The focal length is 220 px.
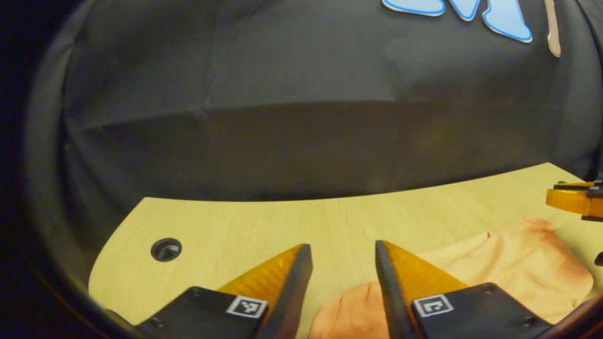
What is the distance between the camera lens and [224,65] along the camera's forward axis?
1.005 ft

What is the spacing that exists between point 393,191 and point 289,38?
36.9 centimetres

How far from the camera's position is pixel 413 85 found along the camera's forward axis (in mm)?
278

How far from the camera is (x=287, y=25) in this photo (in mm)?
274

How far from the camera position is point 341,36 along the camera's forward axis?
10.73 inches

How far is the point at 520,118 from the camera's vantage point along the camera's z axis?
295 millimetres

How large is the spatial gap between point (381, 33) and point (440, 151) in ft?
0.875

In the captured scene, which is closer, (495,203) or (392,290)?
(392,290)

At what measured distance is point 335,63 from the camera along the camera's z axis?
0.294 metres

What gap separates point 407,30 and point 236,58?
28.4 centimetres

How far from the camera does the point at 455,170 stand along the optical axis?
0.362 meters

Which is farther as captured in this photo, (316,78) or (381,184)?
(381,184)

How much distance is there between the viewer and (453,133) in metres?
0.321

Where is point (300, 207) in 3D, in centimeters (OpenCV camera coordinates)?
(-0.4, 7.8, 38.1)

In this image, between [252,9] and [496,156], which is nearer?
[252,9]

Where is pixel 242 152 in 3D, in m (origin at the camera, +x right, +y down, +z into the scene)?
(-0.104, -0.032, 0.371)

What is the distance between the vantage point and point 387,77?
0.285 meters

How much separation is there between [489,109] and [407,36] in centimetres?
24.3

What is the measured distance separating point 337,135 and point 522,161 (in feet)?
1.763

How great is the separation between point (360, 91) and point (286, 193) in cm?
24.5

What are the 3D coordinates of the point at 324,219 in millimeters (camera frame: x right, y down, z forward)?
(35, 94, 346)
